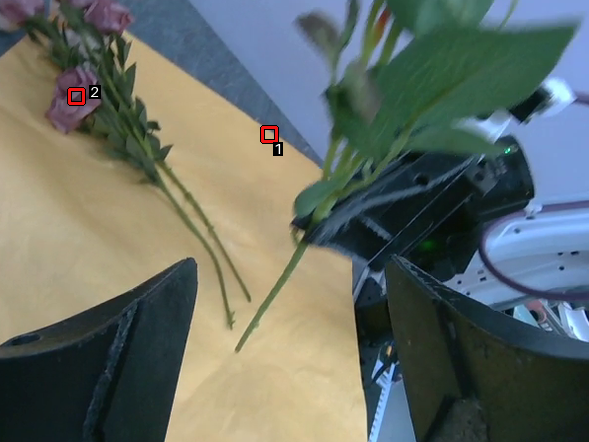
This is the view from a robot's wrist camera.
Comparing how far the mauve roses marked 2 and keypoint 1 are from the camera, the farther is keypoint 1.
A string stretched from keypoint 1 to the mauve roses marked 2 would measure 362 mm.
